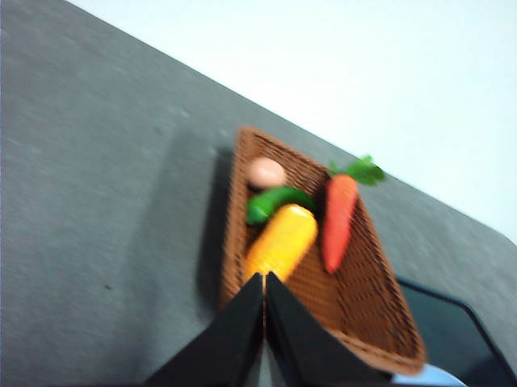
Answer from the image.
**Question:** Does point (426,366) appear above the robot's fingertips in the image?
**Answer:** no

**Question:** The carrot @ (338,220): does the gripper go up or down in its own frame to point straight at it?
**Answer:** down

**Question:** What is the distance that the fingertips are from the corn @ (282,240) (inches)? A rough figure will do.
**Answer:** 9

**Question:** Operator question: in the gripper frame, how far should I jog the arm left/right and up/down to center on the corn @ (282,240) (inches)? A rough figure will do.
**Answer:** right: 1; down: 4

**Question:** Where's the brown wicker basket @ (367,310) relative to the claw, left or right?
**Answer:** right

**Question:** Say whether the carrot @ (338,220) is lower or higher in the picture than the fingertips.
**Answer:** higher

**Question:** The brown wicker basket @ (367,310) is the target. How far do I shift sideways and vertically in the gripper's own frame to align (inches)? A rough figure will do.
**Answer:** right: 4; down: 7

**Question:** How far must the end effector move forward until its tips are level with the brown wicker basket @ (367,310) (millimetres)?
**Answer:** 200

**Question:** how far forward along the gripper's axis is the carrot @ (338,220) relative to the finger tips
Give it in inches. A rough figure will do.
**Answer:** 12

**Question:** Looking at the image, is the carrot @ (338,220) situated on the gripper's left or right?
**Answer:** right

